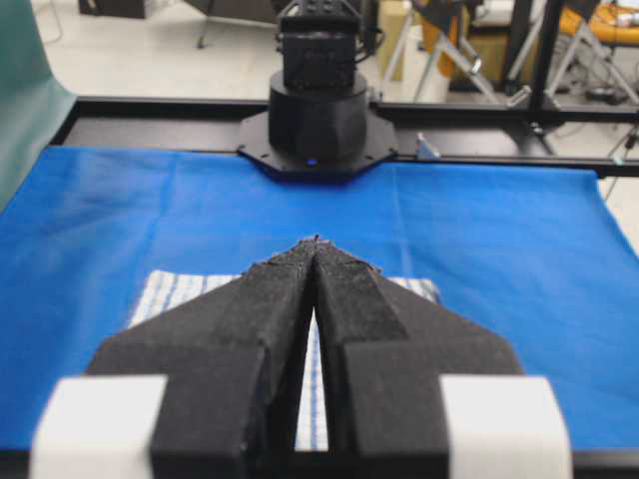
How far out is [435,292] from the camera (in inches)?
22.42

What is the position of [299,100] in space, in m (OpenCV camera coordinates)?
(-0.010, -0.149, 0.698)

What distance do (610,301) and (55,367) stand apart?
0.563m

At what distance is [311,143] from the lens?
728 millimetres

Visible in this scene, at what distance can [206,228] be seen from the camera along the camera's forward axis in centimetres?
65.7

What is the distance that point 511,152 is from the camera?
2.661ft

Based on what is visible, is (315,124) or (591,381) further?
(315,124)

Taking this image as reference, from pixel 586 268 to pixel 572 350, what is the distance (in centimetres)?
56.9

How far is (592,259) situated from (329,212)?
26.7 centimetres

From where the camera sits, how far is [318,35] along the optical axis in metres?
0.678

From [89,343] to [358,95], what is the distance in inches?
25.11

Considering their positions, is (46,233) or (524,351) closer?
(524,351)

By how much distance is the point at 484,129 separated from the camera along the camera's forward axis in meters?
0.868

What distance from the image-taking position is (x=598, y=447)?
86mm

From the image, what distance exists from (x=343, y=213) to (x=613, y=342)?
586 mm

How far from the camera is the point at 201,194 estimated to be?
70.5 centimetres

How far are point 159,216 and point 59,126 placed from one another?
0.254m

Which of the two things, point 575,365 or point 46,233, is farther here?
point 46,233

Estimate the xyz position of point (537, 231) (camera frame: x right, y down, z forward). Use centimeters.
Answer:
(23.9, -0.5, 66.0)

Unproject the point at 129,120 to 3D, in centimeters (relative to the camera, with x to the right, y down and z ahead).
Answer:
(-24.6, -15.8, 87.2)

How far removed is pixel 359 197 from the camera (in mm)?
703
